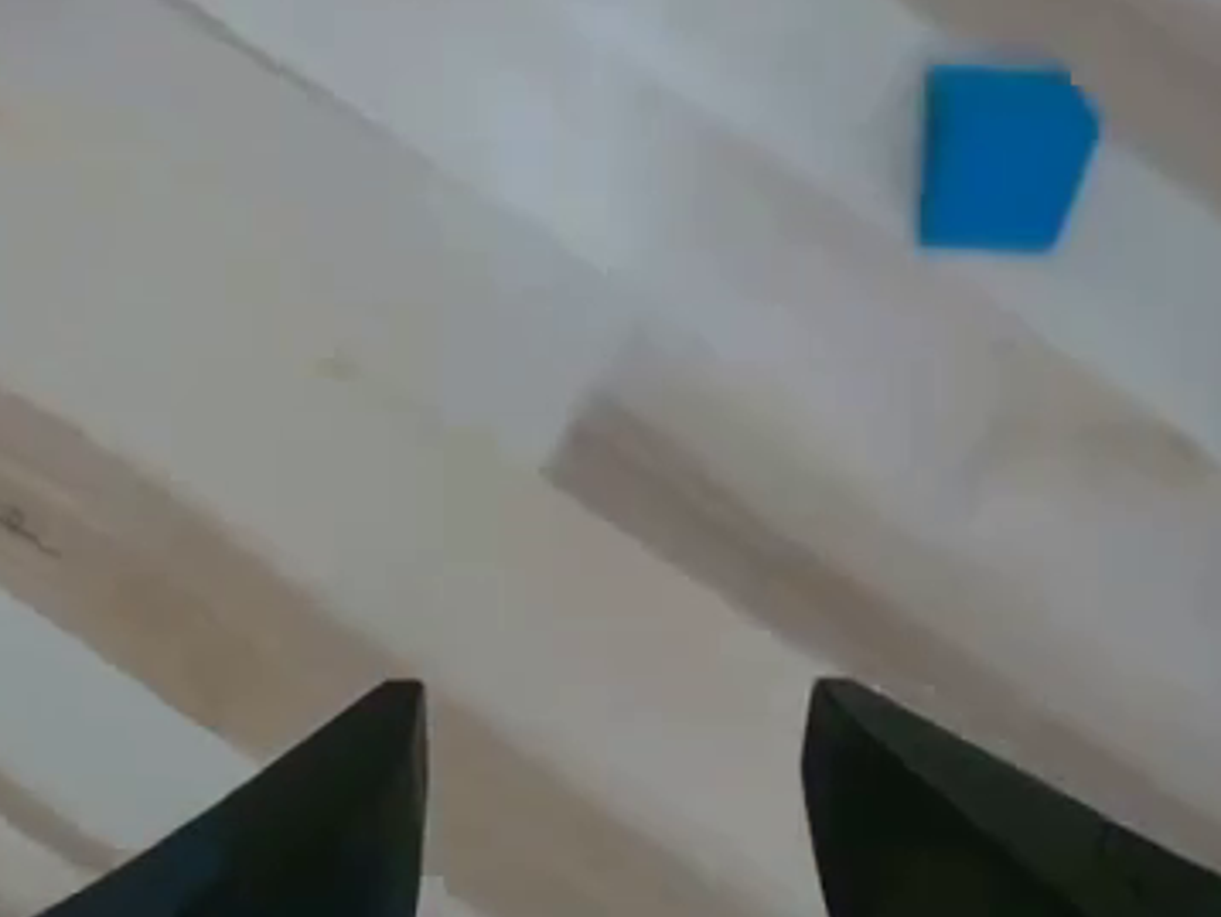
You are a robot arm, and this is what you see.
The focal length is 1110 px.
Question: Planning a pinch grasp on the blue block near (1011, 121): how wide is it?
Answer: 3.5 cm wide.

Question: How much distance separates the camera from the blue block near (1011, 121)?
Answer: Depth: 24.2 cm.

